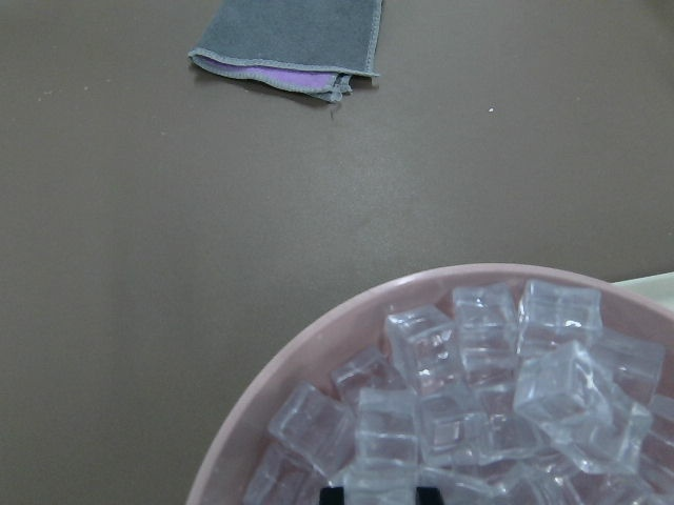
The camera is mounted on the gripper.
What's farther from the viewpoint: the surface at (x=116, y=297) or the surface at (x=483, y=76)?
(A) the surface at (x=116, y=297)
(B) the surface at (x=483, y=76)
(B) the surface at (x=483, y=76)
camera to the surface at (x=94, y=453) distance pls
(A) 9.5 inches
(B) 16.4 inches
(A) 9.5 inches
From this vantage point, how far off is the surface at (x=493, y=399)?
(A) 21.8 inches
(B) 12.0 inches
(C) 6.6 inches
(C) 6.6 inches
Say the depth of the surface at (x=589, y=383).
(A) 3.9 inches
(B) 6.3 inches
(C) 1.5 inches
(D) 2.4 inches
(B) 6.3 inches
